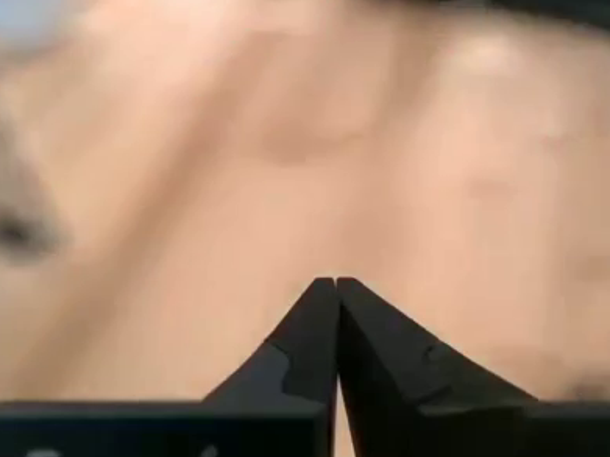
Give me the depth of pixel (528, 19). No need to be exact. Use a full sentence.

The z-distance from the camera to pixel (528, 19) is 49 cm.

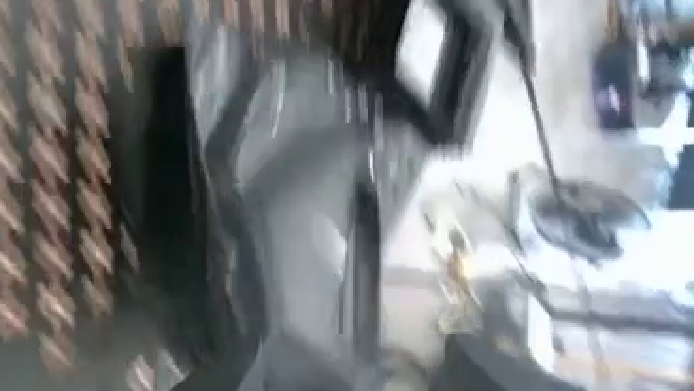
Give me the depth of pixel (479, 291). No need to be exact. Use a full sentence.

The z-distance from the camera to pixel (479, 291) is 268 cm.

